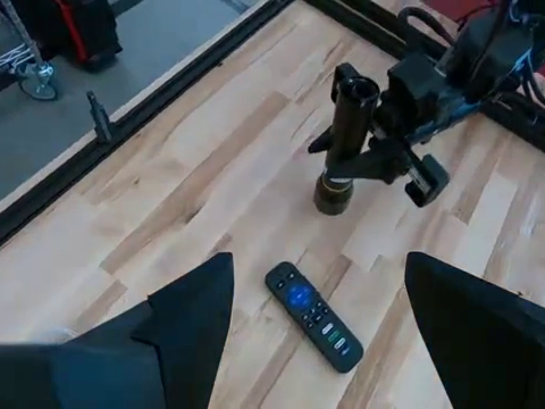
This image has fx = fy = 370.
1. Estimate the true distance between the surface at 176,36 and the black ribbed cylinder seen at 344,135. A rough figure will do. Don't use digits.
One thousand four hundred one millimetres
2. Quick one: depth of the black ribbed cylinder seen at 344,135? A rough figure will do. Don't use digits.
Three hundred seventy-two millimetres
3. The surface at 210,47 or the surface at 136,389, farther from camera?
The surface at 210,47
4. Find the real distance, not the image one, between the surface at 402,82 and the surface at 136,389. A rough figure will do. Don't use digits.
Three hundred seventy-six millimetres
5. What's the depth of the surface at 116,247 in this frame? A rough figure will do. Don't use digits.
Four hundred thirty-eight millimetres
